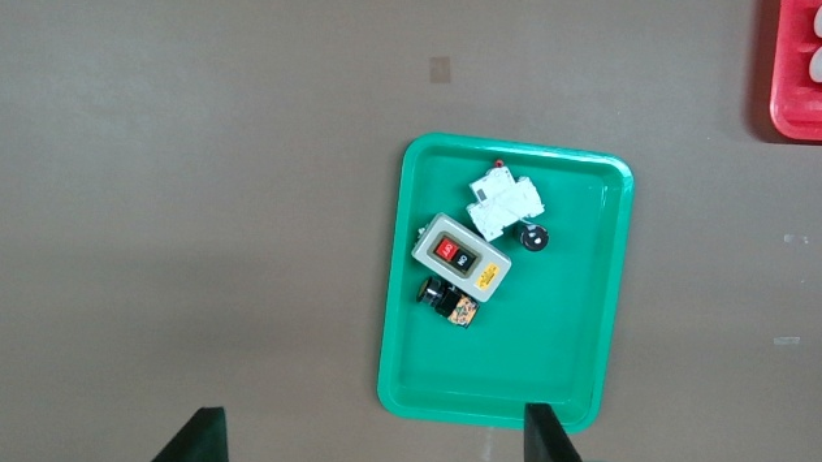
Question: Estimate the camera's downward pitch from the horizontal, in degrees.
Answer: 83

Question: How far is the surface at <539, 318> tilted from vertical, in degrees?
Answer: 89

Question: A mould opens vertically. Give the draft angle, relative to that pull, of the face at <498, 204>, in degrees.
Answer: 86

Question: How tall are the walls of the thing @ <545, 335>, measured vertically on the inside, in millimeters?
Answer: 27

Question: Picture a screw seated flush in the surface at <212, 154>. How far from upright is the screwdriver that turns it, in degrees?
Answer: 0

